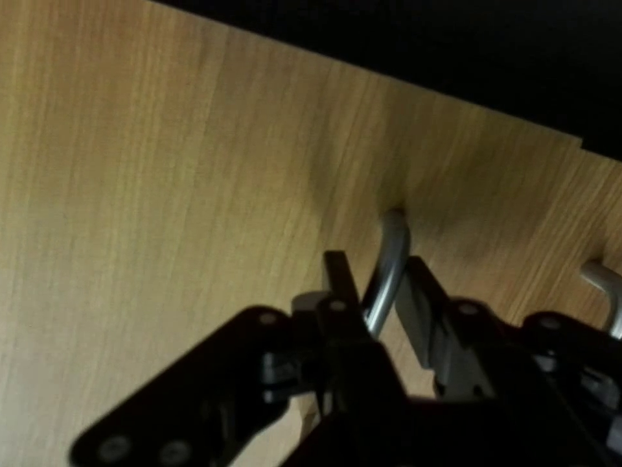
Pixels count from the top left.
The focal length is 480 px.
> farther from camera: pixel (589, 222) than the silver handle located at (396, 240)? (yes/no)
Yes.
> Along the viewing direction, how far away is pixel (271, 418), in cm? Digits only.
12.0
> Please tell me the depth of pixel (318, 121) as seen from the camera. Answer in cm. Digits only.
16.5
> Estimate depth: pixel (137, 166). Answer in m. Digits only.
0.164
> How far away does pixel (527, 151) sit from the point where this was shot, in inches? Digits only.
6.9
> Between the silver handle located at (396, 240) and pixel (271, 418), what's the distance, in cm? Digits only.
7.3
